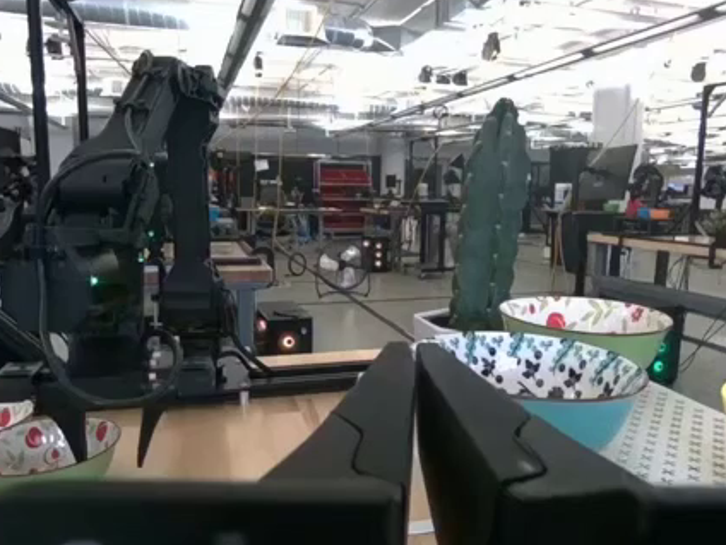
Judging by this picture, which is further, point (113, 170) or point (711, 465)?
point (113, 170)

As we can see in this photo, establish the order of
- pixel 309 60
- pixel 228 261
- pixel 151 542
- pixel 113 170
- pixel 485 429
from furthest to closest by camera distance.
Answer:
pixel 309 60, pixel 228 261, pixel 113 170, pixel 485 429, pixel 151 542

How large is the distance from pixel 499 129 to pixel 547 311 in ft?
0.703

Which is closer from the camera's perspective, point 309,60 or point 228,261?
point 228,261

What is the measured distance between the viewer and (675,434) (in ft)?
1.156

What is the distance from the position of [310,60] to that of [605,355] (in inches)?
202.15

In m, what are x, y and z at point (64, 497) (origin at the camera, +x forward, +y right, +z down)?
(0.034, -0.019, 0.014)

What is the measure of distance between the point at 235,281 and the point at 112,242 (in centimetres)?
181.6

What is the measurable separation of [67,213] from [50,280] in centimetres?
7.7

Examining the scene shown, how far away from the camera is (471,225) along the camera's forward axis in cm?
59.4

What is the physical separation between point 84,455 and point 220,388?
0.317 meters

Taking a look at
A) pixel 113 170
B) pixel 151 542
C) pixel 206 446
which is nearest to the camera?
pixel 151 542

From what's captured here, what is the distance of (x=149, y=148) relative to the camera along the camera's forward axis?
0.536m

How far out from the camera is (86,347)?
446 mm

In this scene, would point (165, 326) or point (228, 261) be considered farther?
point (228, 261)

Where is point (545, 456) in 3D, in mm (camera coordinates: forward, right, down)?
(62, 20, 21)

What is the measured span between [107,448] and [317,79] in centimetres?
494.8

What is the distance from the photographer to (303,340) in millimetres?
3287

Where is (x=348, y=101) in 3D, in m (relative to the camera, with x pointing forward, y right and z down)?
(5.175, -0.137, -1.575)

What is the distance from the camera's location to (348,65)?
507.7cm

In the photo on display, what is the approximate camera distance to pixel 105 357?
0.449 m

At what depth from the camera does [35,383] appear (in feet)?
1.484

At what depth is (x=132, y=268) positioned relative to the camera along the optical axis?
463mm
